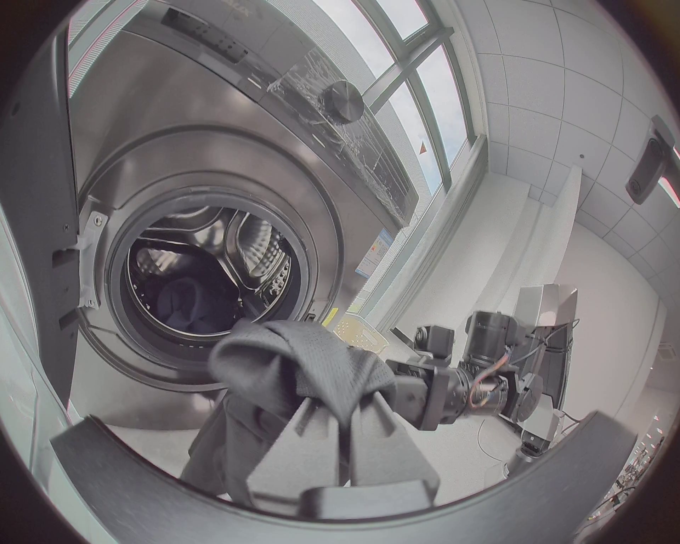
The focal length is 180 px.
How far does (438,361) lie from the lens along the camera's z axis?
0.160m

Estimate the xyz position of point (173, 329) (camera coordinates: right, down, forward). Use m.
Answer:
(-0.325, 0.114, 0.273)

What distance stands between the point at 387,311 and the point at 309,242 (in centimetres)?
183.5

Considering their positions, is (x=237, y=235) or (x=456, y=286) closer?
(x=237, y=235)

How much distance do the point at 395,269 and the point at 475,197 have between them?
1.662 meters

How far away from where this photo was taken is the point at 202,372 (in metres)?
0.277

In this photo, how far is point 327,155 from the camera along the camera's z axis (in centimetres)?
22.2

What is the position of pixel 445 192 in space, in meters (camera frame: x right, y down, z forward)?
(1.254, -0.944, 1.888)

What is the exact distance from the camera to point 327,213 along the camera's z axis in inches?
11.08

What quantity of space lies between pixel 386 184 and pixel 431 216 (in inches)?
76.30

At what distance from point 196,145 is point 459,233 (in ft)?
8.945

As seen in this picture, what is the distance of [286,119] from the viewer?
0.169m

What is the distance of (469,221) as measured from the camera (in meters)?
2.128

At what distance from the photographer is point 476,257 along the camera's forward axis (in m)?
2.021

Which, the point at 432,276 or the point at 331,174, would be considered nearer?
the point at 331,174

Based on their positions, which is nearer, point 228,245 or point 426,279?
point 228,245

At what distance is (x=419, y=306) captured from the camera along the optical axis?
7.521 ft

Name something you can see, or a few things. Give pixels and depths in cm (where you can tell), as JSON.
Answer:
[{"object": "drum", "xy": [263, 248], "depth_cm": 55.8}, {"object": "dark garment", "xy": [299, 364]}, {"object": "washer", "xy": [211, 155], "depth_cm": 15.5}]
